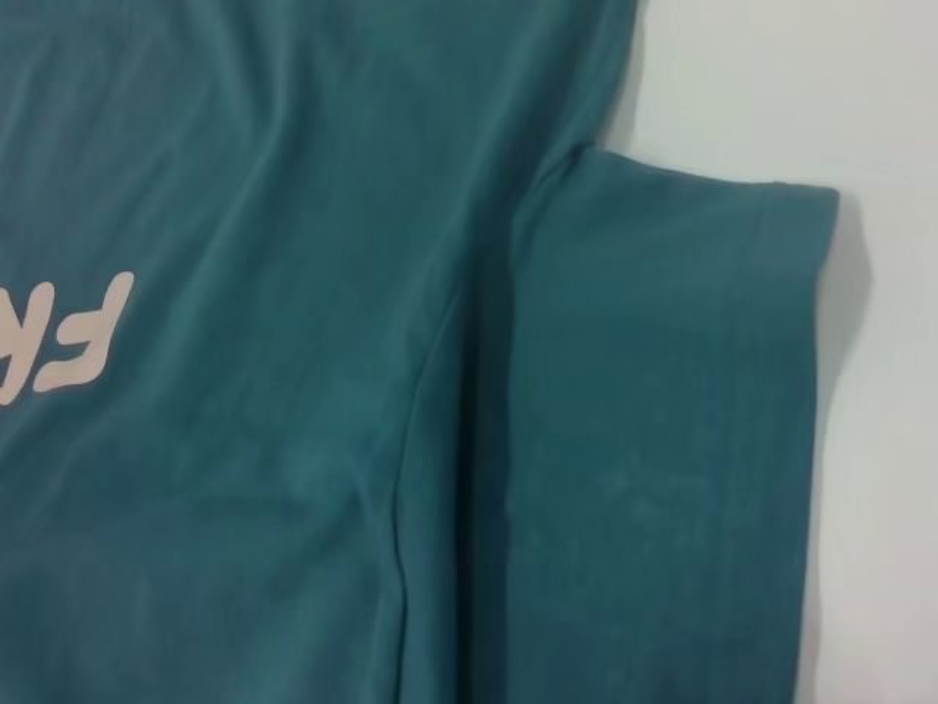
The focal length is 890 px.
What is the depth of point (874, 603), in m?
0.204
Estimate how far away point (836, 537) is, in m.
0.213
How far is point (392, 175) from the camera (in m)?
0.303
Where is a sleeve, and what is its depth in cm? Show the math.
Location: (639, 509)
Edges: (481, 420), (813, 449)
Size in pixels = sqrt((813 - 481)^2 + (449 - 420)^2) = 333 px
Physical size: about 8.7 cm
Depth = focal length * physical size / size in pixels = 890 * 8.7 / 333 = 23.3 cm
